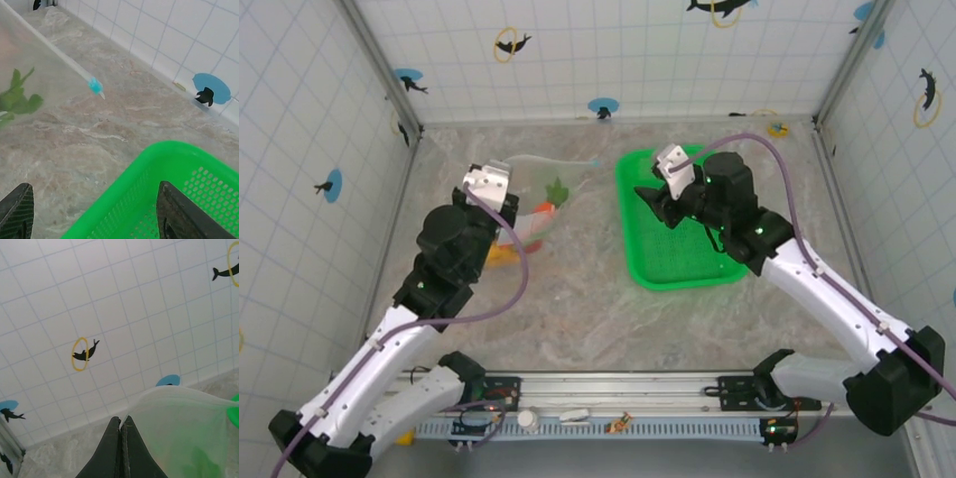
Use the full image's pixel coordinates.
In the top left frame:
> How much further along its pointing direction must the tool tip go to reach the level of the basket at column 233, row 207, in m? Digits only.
0.183
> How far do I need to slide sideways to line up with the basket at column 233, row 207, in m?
0.191 to the right
